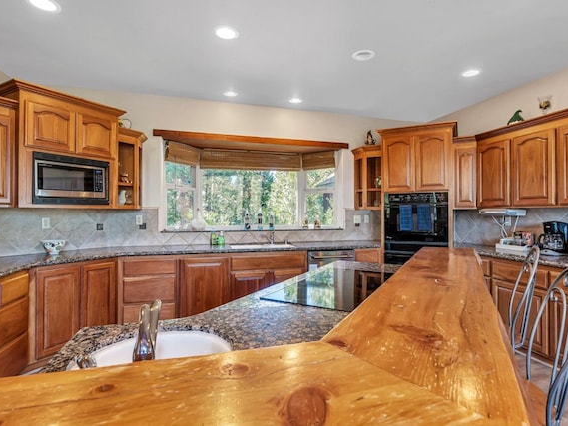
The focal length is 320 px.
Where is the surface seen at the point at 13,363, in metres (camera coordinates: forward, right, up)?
(2.36, -1.97, -1.10)

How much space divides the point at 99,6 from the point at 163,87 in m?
1.35

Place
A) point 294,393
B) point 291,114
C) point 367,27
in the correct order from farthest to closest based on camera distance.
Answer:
1. point 291,114
2. point 367,27
3. point 294,393

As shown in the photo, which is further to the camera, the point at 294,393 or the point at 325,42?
the point at 325,42

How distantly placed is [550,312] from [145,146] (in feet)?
14.0

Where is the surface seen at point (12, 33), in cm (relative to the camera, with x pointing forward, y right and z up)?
(248, -208, 137)

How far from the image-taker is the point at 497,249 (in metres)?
3.27

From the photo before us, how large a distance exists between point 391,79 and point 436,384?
11.0 ft

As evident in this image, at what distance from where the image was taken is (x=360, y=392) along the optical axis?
1.31ft

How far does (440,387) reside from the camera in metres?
0.41

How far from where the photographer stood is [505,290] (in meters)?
2.88

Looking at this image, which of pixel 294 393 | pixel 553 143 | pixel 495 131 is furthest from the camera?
pixel 495 131

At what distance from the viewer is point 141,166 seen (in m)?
3.68

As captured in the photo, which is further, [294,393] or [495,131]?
[495,131]

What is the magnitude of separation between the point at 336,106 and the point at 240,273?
2420mm

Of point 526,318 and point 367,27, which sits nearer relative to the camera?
point 526,318

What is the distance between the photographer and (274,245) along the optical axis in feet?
13.0

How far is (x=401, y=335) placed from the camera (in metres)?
0.60

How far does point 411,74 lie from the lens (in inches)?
122

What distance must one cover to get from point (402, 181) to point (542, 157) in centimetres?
134

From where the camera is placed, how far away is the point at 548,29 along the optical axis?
90.8 inches

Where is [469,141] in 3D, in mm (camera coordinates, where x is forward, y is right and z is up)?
(3586, 2128, 823)

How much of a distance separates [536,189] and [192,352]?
3304 millimetres
